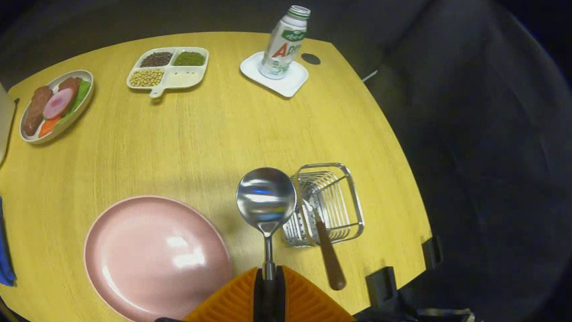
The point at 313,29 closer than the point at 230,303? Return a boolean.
False
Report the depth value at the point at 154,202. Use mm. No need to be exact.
235mm
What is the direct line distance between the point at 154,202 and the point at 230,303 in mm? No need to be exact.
210mm
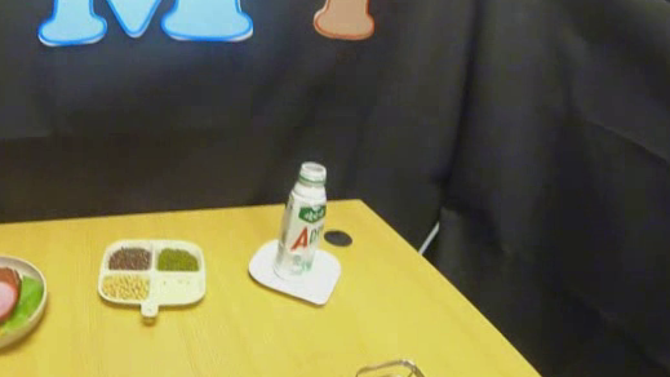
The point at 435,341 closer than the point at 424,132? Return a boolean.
True
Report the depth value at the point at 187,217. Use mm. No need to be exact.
748mm
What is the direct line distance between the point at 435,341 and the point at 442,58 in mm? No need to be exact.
677mm
